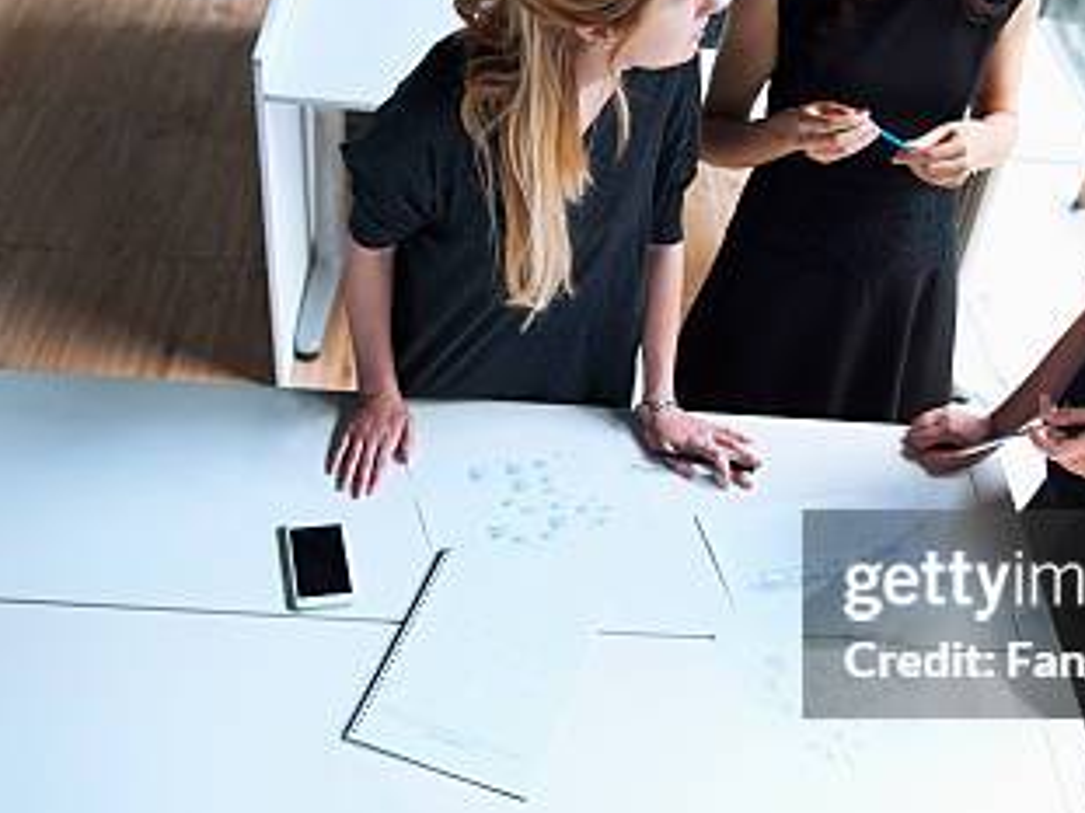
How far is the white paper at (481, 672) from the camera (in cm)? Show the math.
Edge pixels: (516, 549), (437, 774)
Real size across the view ≈ 25.2 cm
Size in pixels = sqrt((516 - 437)^2 + (774 - 549)^2) = 238 px
Focal length ≈ 1430 px
Distance = focal length * real size / size in pixels = 1430 * 25.2 / 238 = 151.4 cm
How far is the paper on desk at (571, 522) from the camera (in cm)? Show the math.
Edge pixels: (411, 496), (718, 496)
Real size across the view ≈ 36.7 cm
Size in pixels = 718 - 411 = 307 px
Distance = focal length * real size / size in pixels = 1430 * 36.7 / 307 = 170.9 cm
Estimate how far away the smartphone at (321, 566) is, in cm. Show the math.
Edge pixels: (317, 523), (317, 608)
Real size across the view ≈ 9.4 cm
Size in pixels = 608 - 523 = 85 px
Distance = focal length * real size / size in pixels = 1430 * 9.4 / 85 = 158.1 cm
